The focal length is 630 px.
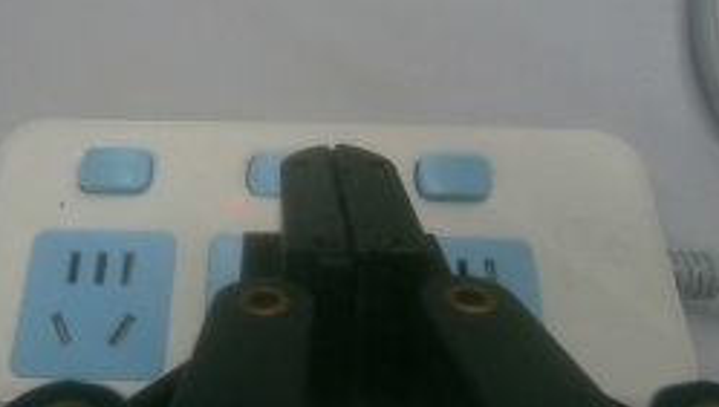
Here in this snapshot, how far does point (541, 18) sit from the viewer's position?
0.736 ft

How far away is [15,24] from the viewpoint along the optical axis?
0.650ft

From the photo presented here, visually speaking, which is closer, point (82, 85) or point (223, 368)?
point (223, 368)

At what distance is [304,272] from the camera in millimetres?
80

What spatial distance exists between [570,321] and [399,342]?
0.264 feet

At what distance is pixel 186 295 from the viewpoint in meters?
0.142

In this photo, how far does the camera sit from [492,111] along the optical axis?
20.8cm

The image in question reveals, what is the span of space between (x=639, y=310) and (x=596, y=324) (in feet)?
0.037

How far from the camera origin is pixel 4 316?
0.135m

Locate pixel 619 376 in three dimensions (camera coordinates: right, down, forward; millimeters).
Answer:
(56, 37, 148)

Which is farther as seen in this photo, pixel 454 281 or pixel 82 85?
pixel 82 85

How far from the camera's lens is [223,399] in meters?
0.057

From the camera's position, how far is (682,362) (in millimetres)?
151

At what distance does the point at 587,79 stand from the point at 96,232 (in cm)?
16.2

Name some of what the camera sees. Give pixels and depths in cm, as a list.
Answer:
- power strip [590,200]: 16.4 cm
- small red light [235,203]: 15.2 cm

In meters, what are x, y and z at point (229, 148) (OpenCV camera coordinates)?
(-0.033, -0.014, 0.158)

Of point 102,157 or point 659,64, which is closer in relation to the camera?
point 102,157

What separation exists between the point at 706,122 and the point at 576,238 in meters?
0.088
